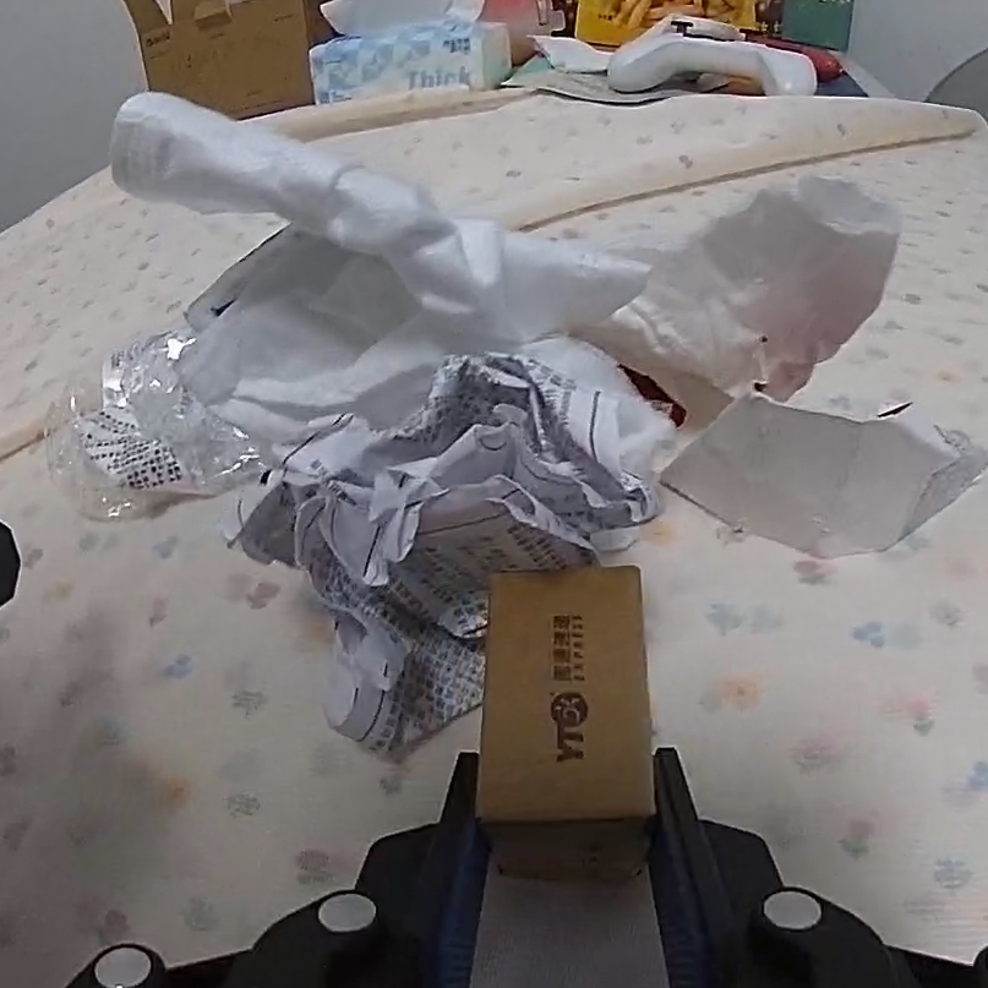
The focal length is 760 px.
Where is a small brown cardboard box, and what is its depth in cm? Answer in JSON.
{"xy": [563, 719], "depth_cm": 11.0}
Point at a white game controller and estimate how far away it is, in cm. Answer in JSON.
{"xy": [686, 44], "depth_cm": 44.3}
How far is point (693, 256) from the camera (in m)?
0.143
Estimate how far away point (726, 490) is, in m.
0.172
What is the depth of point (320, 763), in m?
0.143
